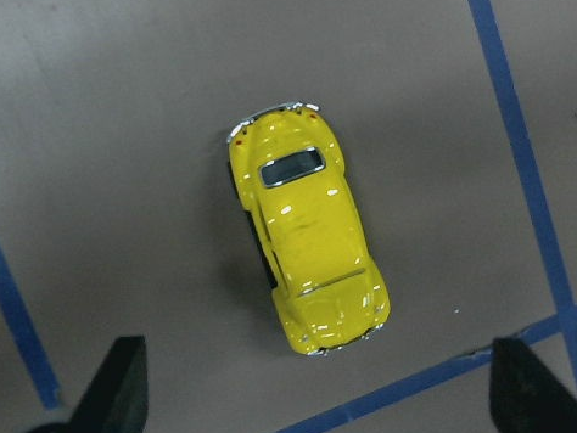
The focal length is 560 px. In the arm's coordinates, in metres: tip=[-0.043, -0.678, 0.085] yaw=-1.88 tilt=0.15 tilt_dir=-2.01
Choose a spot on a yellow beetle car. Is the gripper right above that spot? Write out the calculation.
Yellow beetle car: pixel (330, 296)
Going straight down, the gripper lands at: (278, 277)
Error right in the image ≈ 0.020 m
Error up in the image ≈ -0.008 m
Image right, in the arm's axes = (cos(yaw), sin(yaw)) = (cos(-1.88), sin(-1.88)) = (-0.304, -0.953)
Image up, in the arm's axes = (-sin(yaw), cos(yaw)) = (0.953, -0.304)
Move = error right × image right + error up × image up = 0.020 × (-0.304, -0.953) + (-0.008) × (0.953, -0.304) = (-0.014, -0.017) m
Target = tip + move = (-0.043, -0.678) + (-0.014, -0.017) = (-0.057, -0.695) m
Length of the move = √((-0.014)² + (-0.017)²) = 0.022 m
Lined up (within 0.02 m)? 0.022 ≥ 0.02, so no
